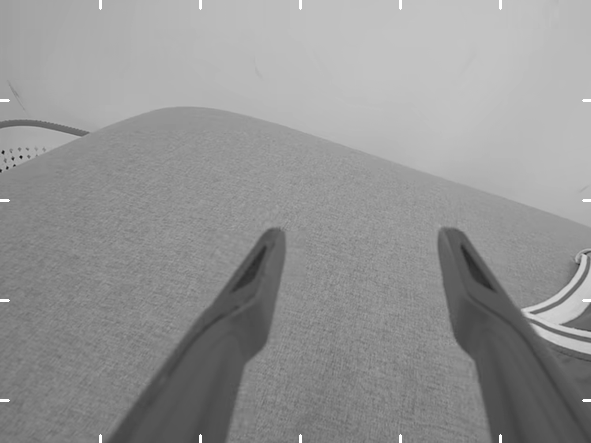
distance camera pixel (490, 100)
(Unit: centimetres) around 52.2 centimeters
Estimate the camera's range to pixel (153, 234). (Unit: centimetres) around 25.7 centimeters
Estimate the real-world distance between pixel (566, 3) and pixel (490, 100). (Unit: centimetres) around 15.5 centimeters
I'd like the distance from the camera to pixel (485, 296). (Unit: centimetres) around 7.4 centimeters
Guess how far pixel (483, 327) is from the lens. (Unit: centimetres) around 7.2 centimeters
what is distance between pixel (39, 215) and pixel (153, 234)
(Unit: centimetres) around 7.4 centimeters
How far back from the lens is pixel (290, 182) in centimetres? around 33.4 centimeters
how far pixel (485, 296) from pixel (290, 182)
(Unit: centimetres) around 26.7 centimeters
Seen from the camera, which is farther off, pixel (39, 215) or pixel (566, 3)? pixel (566, 3)
